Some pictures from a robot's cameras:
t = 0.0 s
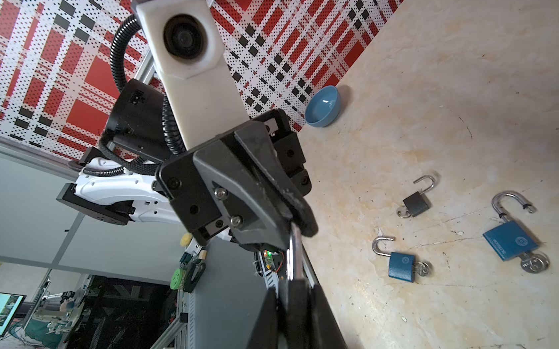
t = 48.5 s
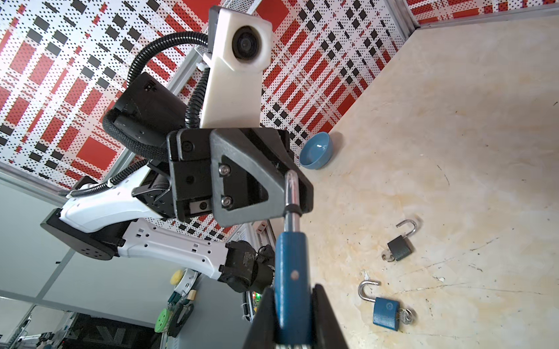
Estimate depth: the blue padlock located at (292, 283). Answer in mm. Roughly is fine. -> Approximately 77 mm
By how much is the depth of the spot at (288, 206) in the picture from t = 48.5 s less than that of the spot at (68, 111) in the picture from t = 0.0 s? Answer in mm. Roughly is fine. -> 488 mm
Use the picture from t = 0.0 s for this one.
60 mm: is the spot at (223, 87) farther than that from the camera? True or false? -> True
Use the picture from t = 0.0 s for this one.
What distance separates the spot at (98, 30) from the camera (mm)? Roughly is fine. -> Approximately 516 mm
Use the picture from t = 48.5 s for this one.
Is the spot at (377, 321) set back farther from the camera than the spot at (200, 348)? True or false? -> False
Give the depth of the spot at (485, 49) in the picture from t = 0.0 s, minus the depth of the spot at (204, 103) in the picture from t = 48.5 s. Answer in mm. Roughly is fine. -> 211 mm
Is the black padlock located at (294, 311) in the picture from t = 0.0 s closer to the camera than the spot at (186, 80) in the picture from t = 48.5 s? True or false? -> True
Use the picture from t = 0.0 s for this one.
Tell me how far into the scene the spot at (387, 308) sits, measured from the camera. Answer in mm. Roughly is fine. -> Approximately 341 mm
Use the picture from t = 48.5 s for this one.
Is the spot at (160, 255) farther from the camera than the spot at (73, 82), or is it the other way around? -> The spot at (73, 82)
